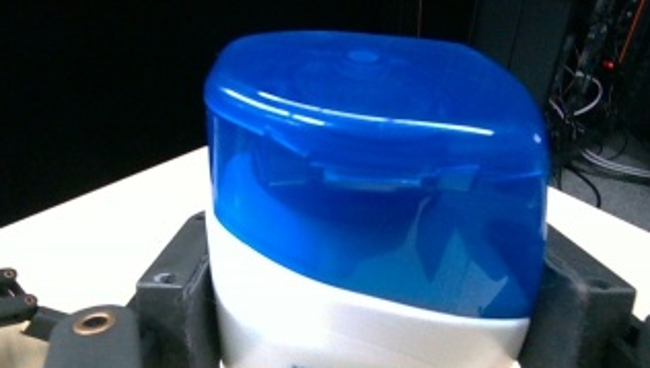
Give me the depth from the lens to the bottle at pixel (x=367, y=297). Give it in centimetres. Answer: 6.3 centimetres
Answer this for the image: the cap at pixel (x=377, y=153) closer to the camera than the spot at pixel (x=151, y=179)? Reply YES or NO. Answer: YES
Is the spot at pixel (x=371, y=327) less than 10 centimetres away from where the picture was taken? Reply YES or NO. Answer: YES
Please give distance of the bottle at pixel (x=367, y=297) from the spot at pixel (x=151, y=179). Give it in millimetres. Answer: 433 millimetres
